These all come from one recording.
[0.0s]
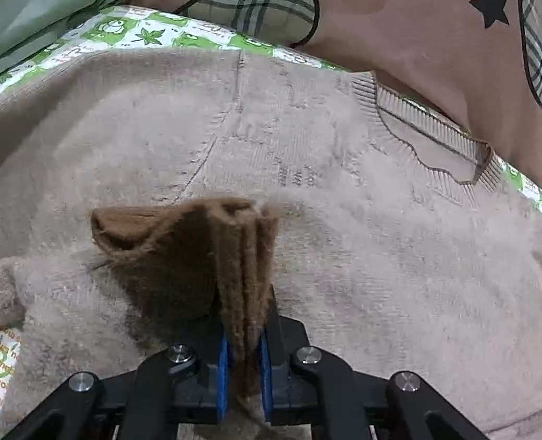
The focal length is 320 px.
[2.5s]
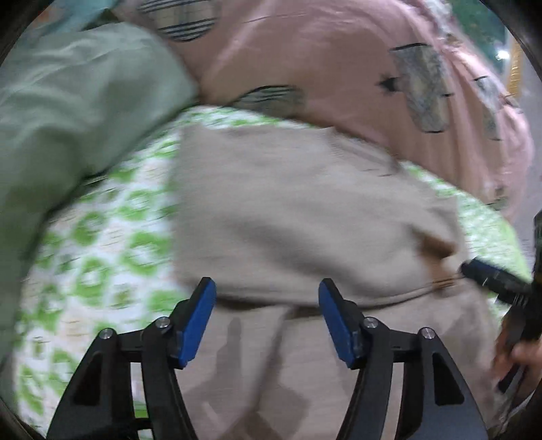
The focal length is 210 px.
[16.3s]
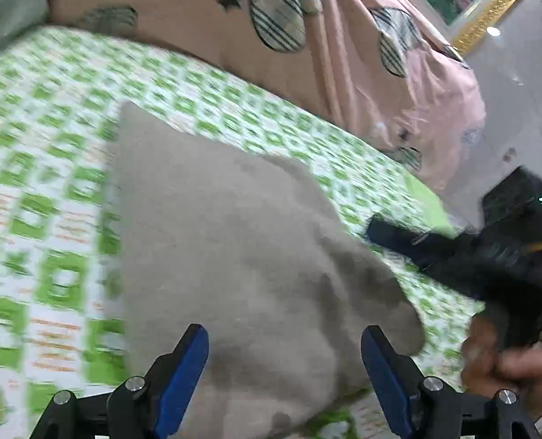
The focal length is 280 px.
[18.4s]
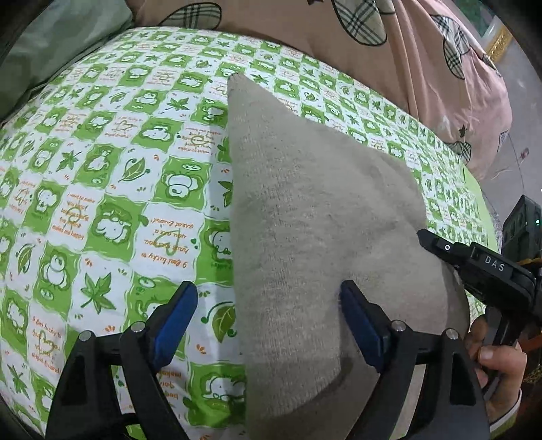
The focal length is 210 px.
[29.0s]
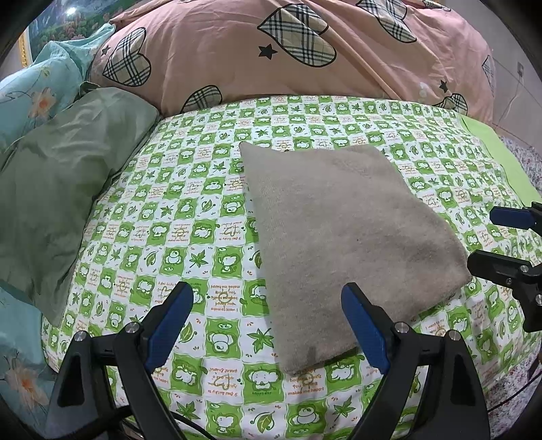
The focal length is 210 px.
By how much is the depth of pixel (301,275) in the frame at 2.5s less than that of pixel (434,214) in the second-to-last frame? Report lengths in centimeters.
8.1
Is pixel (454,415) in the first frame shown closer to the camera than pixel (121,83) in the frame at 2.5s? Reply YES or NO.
YES
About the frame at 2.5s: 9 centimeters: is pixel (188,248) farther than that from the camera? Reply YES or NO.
YES
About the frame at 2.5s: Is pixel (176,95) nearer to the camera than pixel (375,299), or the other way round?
pixel (375,299)
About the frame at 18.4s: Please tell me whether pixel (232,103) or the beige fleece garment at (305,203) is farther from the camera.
pixel (232,103)
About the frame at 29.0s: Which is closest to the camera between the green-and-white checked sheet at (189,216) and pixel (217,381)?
pixel (217,381)
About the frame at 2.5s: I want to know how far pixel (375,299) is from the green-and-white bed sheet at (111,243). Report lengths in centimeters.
27.0
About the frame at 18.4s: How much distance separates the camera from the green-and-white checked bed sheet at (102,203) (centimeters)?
11.3
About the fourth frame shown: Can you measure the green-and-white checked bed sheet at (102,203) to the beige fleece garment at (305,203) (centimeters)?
13.6
